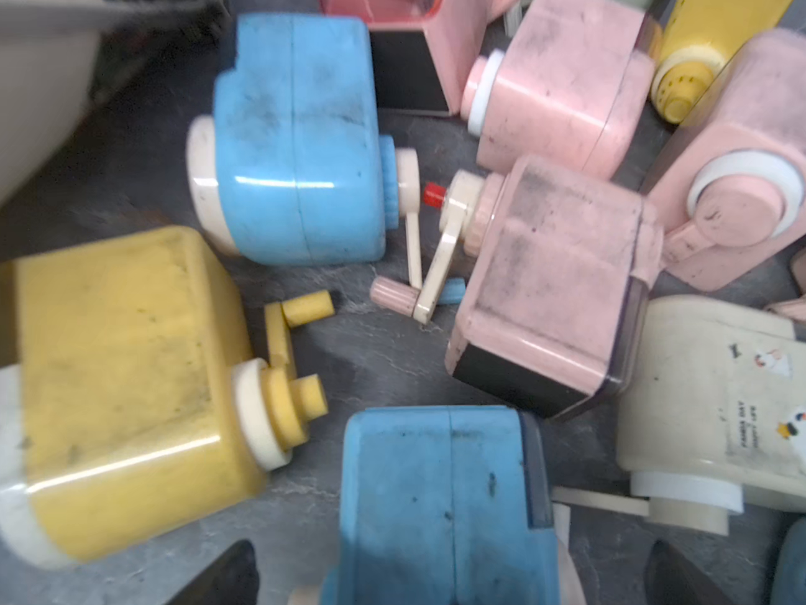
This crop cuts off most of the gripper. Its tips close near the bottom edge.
Report the distance the blue pencil sharpener at 442,483 lies ahead of the fingertips along the gripper's heading. (in millimeters)
Answer:
Around 15 millimetres to go.
What planar move lines the claw up with the blue pencil sharpener at 442,483, no forward motion in millimeters?
Answer:
Needs 2 millimetres left and 9 millimetres up to point at the blue pencil sharpener at 442,483.
